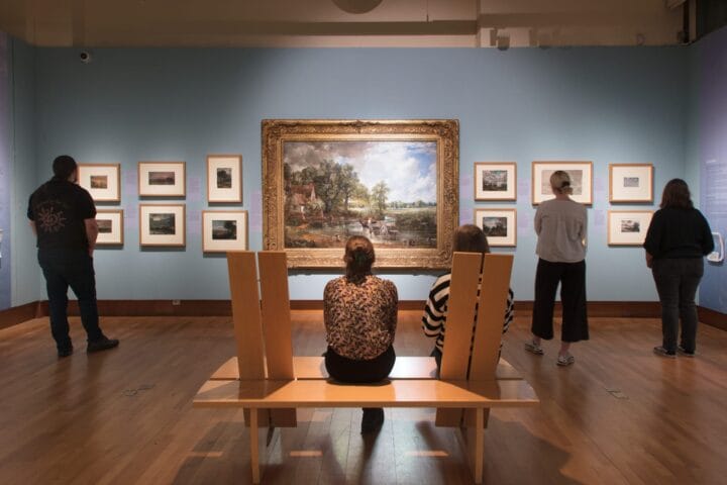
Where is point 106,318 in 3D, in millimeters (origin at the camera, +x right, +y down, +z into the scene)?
(-4596, 1363, 10719)

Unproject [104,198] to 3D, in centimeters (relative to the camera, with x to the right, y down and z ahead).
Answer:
(-476, -81, 1101)

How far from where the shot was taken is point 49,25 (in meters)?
11.0

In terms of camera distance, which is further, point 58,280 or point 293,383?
point 58,280

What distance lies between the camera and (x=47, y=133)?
10992mm

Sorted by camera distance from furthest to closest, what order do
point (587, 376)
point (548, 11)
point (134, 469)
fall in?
point (548, 11)
point (587, 376)
point (134, 469)

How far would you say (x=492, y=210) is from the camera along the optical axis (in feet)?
35.8

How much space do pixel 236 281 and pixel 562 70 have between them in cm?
866

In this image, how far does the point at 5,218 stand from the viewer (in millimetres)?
9922

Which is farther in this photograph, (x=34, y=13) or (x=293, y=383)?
(x=34, y=13)

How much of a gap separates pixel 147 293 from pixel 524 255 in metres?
6.94

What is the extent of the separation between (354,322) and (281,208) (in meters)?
6.91

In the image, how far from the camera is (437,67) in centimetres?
1087

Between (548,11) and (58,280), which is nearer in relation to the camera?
(58,280)

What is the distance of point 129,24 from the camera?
11.0 m

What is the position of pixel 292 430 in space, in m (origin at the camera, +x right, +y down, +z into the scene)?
(-0.61, 1.62, 5.14)

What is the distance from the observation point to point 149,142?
36.1 feet

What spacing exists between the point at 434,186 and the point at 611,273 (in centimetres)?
356

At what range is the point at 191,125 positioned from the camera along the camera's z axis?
1099cm

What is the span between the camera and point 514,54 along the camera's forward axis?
10852 mm

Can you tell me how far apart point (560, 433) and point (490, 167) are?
21.5ft

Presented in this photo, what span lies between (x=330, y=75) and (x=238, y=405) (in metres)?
8.02

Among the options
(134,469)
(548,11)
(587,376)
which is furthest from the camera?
(548,11)
